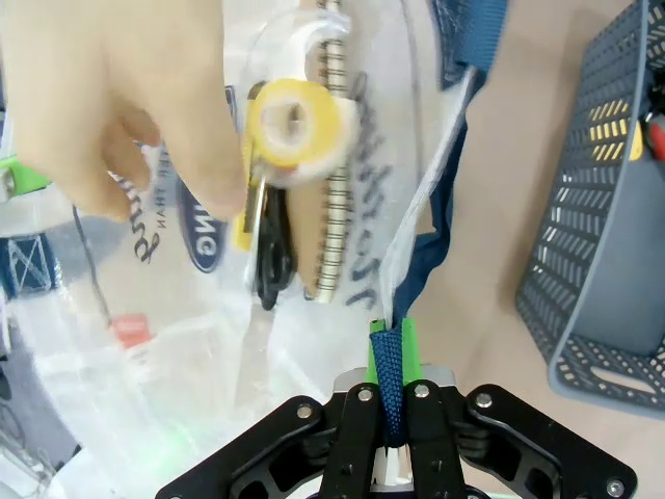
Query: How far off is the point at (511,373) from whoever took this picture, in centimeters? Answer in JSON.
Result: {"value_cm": 32.6}
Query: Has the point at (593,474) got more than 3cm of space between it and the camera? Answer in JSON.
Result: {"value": true}
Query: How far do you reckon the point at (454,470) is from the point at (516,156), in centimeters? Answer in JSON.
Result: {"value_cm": 30.3}
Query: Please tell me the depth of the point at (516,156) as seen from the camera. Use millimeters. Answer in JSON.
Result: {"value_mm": 300}
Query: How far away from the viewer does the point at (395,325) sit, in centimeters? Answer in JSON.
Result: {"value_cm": 12.7}
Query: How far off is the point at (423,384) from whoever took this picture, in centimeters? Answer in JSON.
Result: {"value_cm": 10.6}
